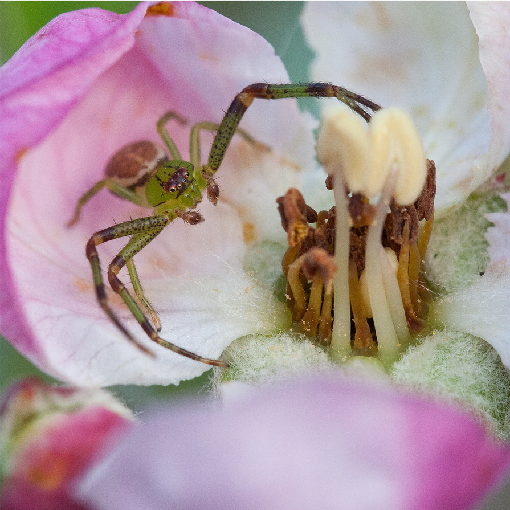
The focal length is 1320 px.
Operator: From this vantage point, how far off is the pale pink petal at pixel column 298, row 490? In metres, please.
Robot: 0.04
